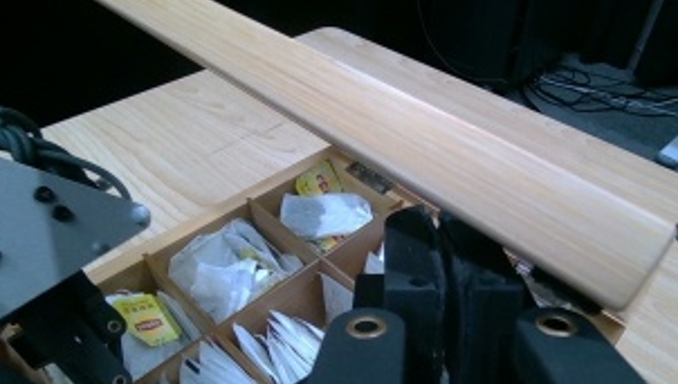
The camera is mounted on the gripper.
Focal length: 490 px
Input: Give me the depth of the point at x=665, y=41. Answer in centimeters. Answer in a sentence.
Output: The distance between the lens and the point at x=665, y=41 is 187.4 cm.
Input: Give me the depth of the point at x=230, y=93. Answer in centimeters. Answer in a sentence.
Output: The distance between the lens and the point at x=230, y=93 is 57.2 cm.
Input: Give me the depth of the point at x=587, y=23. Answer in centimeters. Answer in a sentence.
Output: The distance between the lens and the point at x=587, y=23 is 210.3 cm.
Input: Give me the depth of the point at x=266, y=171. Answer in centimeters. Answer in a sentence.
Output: The distance between the lens and the point at x=266, y=171 is 46.1 cm.
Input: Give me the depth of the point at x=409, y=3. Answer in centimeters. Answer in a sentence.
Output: The distance between the lens and the point at x=409, y=3 is 167.0 cm.
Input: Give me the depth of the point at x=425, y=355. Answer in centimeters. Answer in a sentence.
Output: The distance between the lens and the point at x=425, y=355 is 7.3 cm.
